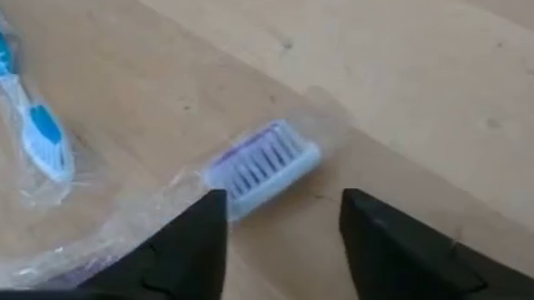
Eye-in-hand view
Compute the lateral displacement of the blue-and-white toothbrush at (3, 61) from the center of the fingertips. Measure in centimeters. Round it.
11 cm left, more or less.
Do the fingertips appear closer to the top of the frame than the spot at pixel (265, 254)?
Yes.
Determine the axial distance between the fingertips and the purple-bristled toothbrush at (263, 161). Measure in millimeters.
9 mm from the fingertips.
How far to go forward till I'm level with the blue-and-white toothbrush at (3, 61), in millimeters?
72 mm in the pointing direction.
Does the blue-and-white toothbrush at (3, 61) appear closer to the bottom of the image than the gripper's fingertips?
No.
